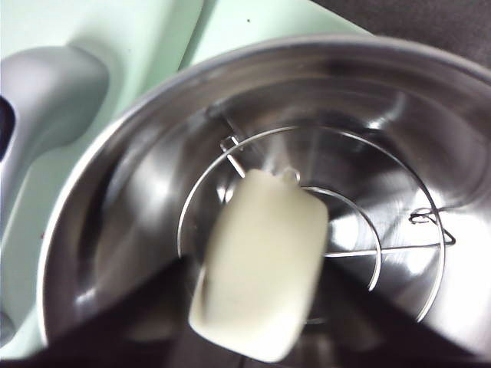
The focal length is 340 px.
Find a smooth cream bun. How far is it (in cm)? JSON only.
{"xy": [261, 253], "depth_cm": 9.9}
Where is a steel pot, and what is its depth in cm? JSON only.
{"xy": [115, 169], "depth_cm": 10.2}
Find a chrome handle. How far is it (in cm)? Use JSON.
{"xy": [46, 100], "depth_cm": 10.9}
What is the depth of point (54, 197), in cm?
14.7
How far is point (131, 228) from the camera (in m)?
0.115
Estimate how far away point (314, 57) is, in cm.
9.1
